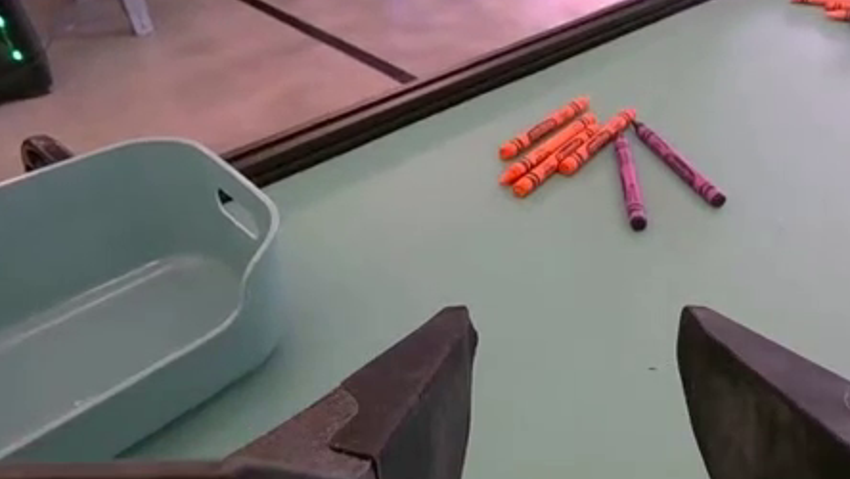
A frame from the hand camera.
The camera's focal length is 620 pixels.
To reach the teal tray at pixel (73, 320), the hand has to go left.
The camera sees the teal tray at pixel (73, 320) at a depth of 26 centimeters.
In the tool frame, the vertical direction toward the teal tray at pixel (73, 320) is down.
